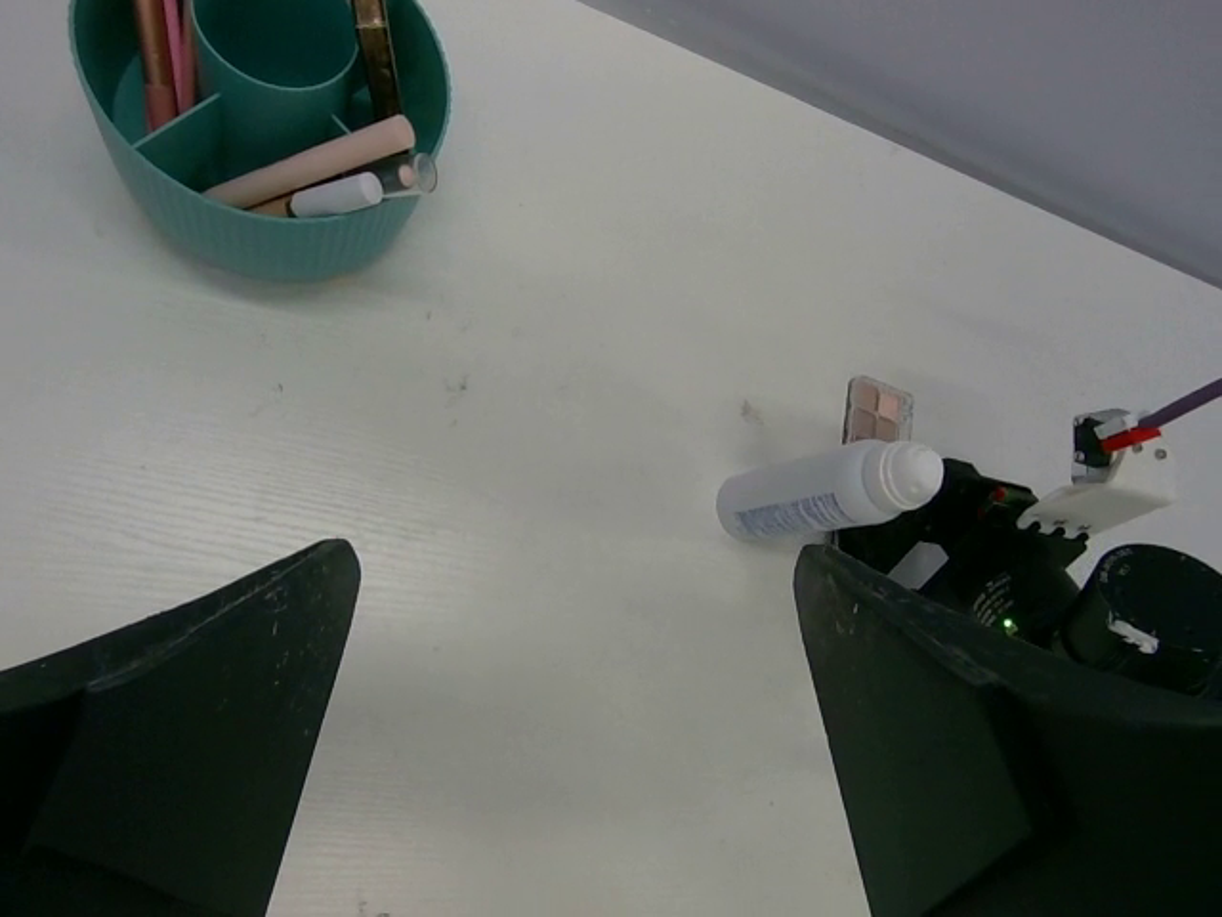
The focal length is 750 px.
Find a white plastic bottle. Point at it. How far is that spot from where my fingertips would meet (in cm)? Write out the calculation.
Where the fingertips would meet: at (576, 555), depth ≈ 14.9 cm
White plastic bottle: at (867, 482), depth ≈ 35.7 cm
Ahead = object depth - fingertip depth = 35.7 - 14.9 = 20.8 cm
Right of the fingertips ≈ 13.2 cm
Down from the fingertips ≈ -1.1 cm
Straight-line distance = √(ahead² + right² + down²) = √(20.8² + 13.2² + (-1.1)²) = 24.7 cm
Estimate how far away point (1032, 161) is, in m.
0.65
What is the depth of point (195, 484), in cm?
36.0
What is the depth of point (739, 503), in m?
0.45
